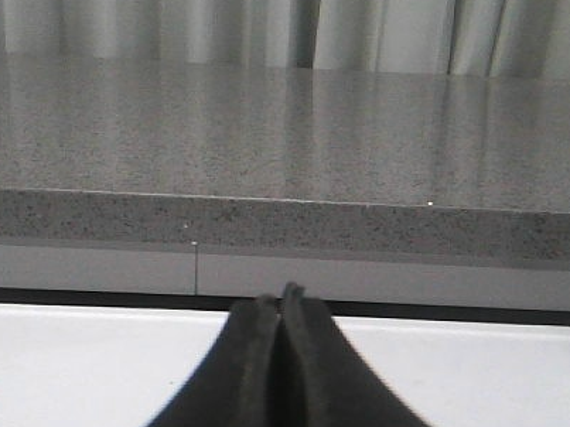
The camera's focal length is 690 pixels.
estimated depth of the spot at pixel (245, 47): 1105 millimeters
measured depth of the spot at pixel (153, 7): 1092 millimeters
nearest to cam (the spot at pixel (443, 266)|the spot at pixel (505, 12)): The spot at pixel (443, 266)
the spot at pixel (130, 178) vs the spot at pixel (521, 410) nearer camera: The spot at pixel (521, 410)
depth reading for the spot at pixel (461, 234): 519 millimeters
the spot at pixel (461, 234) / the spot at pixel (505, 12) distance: 668 millimeters
